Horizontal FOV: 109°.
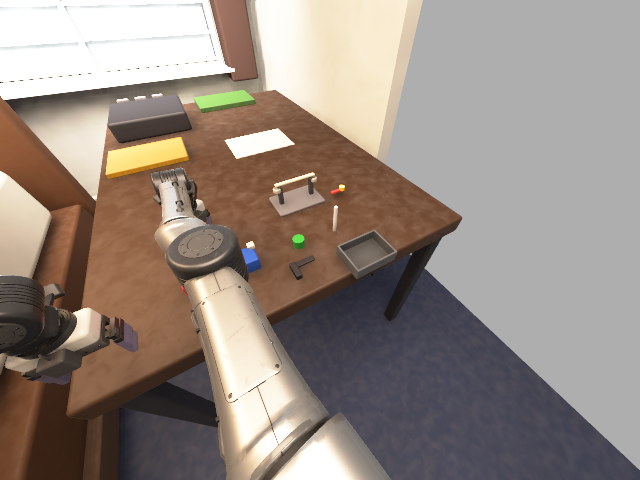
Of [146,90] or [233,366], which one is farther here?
[146,90]

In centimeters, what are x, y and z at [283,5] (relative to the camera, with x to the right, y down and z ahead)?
(-22.6, -145.0, 141.7)

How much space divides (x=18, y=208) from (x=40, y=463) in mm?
1180

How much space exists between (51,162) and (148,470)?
1702 millimetres

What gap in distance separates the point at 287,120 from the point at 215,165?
1.936 ft

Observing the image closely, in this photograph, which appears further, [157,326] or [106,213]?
[106,213]

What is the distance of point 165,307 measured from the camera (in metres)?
0.573

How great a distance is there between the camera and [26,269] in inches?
42.57

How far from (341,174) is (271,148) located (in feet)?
1.318

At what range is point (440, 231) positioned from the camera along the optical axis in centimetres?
77.4

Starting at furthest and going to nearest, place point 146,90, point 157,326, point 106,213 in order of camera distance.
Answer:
point 146,90 → point 106,213 → point 157,326

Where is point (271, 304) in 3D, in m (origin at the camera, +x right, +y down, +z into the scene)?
(-0.122, 0.163, 0.579)

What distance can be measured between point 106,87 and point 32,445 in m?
2.010

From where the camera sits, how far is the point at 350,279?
0.661m

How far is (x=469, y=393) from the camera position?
3.825 feet

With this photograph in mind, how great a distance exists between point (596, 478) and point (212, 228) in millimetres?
1783

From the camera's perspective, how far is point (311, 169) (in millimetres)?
1010

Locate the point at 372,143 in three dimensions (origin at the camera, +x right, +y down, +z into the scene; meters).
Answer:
(0.269, -0.494, 1.174)

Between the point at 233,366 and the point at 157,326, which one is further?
the point at 157,326

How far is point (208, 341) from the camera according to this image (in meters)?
0.250

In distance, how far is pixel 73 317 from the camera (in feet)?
1.147

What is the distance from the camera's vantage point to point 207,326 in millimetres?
259

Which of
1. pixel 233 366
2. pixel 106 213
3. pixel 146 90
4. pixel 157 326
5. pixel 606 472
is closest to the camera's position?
pixel 233 366
